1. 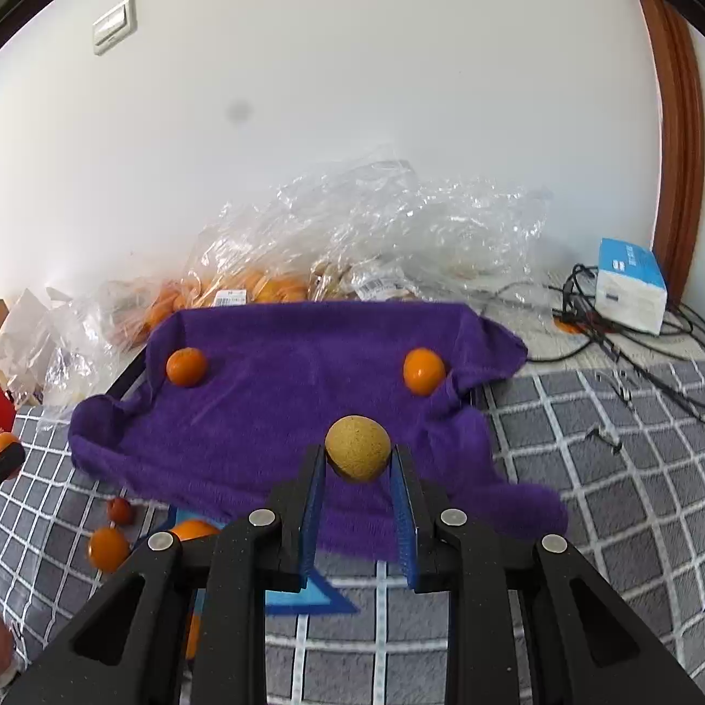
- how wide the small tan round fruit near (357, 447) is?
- 2.4 cm
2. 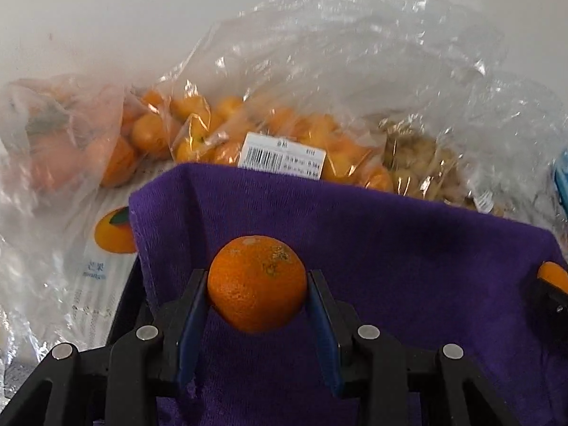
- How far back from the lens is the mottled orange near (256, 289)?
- 9.7 cm
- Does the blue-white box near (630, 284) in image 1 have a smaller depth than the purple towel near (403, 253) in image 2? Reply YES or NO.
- NO
